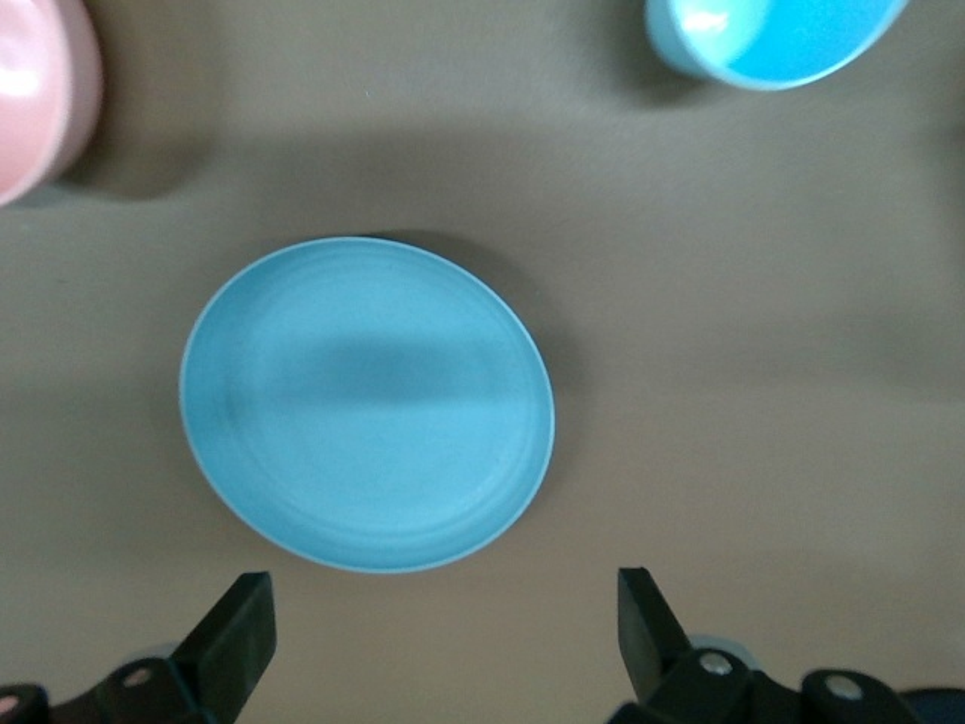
<question>In this photo, which way must the round pink bowl at pixel (38, 116) travel vertically to reach the blue plate at pixel (367, 395): up or down?</question>
<answer>Down</answer>
<question>If the gripper fingers can only open to 17 inches, is the blue plate at pixel (367, 395) narrow enough to fit between them? (Y/N)</question>
<answer>Y</answer>
<question>For the blue plate at pixel (367, 395) to end up at the round pink bowl at pixel (38, 116), does it shift right or left?</question>
<answer>Left</answer>
